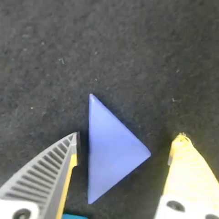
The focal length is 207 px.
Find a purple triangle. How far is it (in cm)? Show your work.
Position in the image: (109, 152)
Edges: (88, 149), (148, 149)
Apparent size = 148 - 88 = 60 px
Physical size ≈ 3.4 cm
Depth = focal length × physical size / apparent size = 207 × 3.4 / 60 = 11.7 cm
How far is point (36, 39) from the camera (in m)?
0.099
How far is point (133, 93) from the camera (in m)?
0.114
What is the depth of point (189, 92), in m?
0.118
